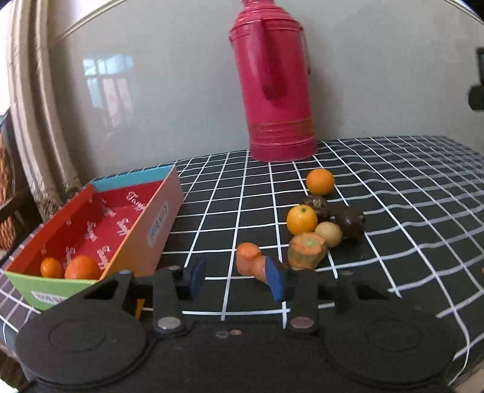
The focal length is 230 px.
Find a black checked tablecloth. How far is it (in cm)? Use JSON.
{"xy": [408, 196], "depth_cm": 23.6}
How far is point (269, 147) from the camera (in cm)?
41.2
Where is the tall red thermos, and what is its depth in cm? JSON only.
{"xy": [272, 82], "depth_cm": 32.6}
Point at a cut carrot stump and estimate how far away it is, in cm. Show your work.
Pixel: (307, 249)
Edge pixels: (287, 251), (327, 250)
Size in pixels = √((327 − 287)² + (251 − 250)²) = 40 px
Physical size ≈ 3.2 cm
Distance from the camera = focal length × physical size / size in pixels = 230 × 3.2 / 40 = 18.4 cm
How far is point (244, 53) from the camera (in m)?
0.336
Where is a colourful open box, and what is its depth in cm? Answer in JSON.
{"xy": [157, 224], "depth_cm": 22.7}
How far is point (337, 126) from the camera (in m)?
0.501
